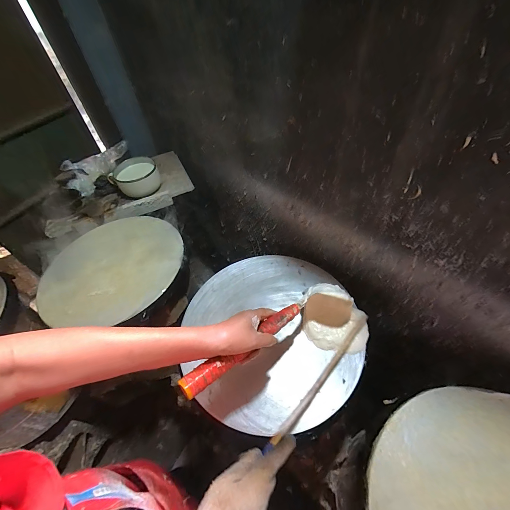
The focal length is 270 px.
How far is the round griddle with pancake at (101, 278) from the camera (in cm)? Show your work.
Opposite edges: (44, 271), (179, 271)
Actual span ~ 35.9 cm
Span in the image = 179 - 44 = 135 px
Distance = focal length * actual span / span in the image = 270 * 35.9 / 135 = 71.8 cm
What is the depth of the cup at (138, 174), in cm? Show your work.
Opposite edges: (108, 178), (161, 178)
Actual span ~ 18.3 cm
Span in the image = 161 - 108 = 53 px
Distance = focal length * actual span / span in the image = 270 * 18.3 / 53 = 93.2 cm
